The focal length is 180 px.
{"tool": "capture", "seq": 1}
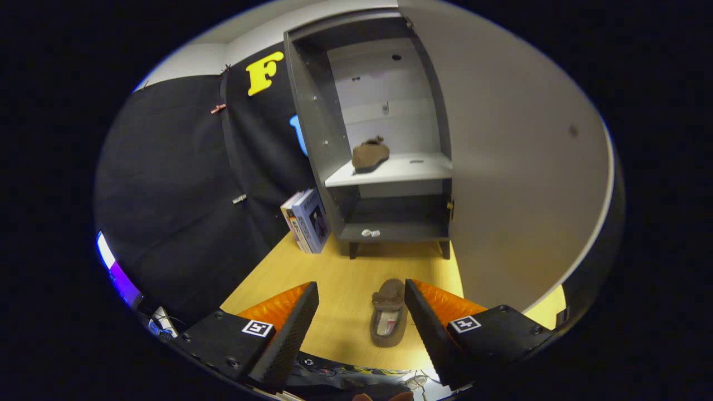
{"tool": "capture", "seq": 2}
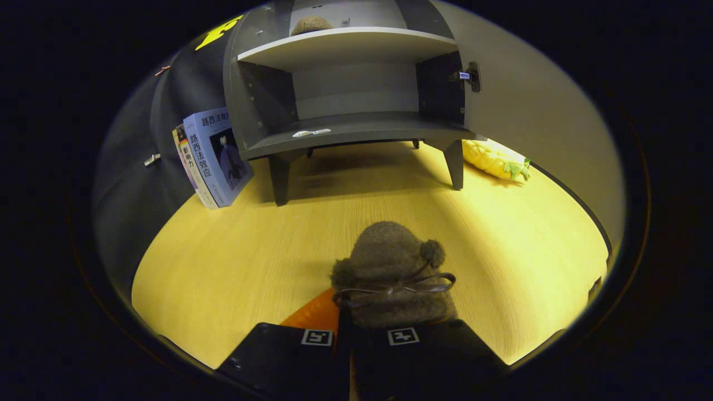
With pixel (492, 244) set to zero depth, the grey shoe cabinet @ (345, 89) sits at 0.200 m.
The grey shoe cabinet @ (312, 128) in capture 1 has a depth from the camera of 0.418 m.
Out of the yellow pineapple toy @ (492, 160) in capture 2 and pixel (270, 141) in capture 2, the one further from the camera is the yellow pineapple toy @ (492, 160) in capture 2.
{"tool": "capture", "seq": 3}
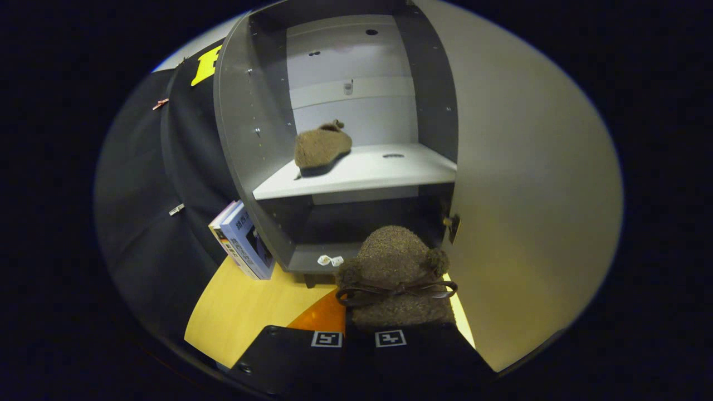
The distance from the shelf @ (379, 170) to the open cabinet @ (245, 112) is 0.254 m.
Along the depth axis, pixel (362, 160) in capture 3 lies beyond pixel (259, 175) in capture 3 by 0.055 m.
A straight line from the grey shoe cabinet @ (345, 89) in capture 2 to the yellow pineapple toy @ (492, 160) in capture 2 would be 0.421 m long.
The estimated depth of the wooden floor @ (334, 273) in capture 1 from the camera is 0.596 m.
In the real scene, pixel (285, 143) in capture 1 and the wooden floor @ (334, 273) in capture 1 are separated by 0.672 m, point to point.
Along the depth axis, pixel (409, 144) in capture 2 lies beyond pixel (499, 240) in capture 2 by 0.339 m.
